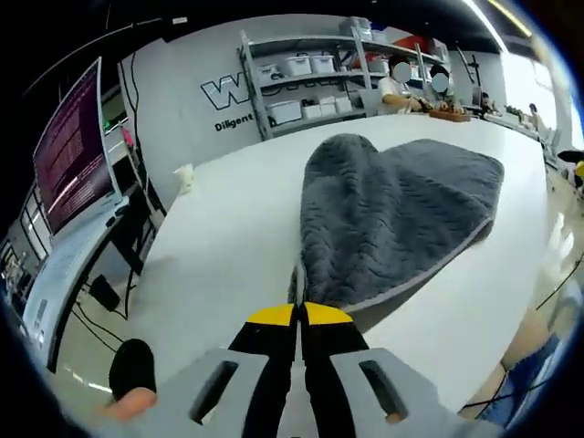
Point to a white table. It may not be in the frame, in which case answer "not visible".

column 229, row 237

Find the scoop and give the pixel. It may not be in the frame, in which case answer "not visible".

not visible

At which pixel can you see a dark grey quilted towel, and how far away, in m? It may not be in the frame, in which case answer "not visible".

column 391, row 210, 0.229 metres

